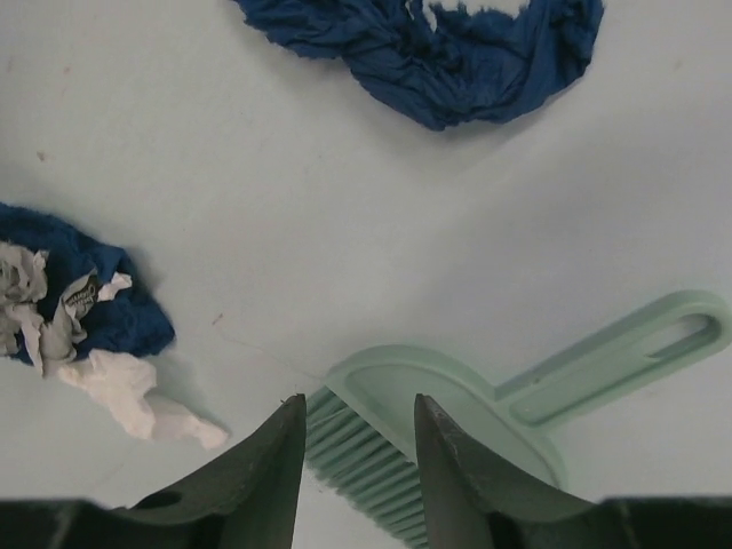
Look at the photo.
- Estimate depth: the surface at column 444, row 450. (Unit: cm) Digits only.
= 10.0
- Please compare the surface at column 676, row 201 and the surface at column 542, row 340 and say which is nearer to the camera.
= surface at column 676, row 201
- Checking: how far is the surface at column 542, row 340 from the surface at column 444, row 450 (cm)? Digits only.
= 8.9
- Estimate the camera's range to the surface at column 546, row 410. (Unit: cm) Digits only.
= 18.2
